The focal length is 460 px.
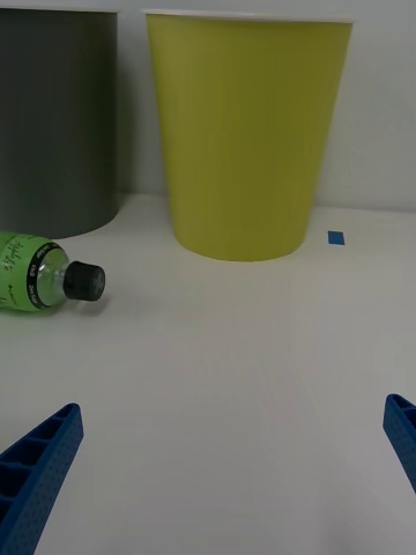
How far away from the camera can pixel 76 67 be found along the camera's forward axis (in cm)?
44.0

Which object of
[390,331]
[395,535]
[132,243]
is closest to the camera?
[395,535]

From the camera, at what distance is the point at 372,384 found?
0.322m

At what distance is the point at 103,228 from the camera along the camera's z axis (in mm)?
552

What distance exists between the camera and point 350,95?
0.549m

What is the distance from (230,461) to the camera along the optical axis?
267 mm

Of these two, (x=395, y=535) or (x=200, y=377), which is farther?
(x=200, y=377)

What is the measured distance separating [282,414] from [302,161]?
0.814 feet

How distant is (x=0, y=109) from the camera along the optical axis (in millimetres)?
436

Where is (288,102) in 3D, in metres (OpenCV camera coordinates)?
(0.070, -0.152, 0.391)

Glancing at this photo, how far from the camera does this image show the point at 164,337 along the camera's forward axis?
370mm

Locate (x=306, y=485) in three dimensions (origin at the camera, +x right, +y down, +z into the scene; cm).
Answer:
(5.6, 11.8, 25.2)

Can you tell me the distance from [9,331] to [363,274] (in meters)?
0.336

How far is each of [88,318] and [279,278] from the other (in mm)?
187

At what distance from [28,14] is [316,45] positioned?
0.806 ft

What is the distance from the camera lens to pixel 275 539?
22.6 centimetres

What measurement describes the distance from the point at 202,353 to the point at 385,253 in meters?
0.270

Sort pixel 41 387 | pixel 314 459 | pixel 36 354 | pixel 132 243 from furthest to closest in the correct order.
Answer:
pixel 132 243
pixel 36 354
pixel 41 387
pixel 314 459

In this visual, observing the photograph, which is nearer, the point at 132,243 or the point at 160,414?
the point at 160,414

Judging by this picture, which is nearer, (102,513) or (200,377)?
(102,513)

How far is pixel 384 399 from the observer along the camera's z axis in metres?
0.309

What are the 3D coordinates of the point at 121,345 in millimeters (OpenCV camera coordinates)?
(-67, 53, 360)

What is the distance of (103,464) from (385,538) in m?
0.159
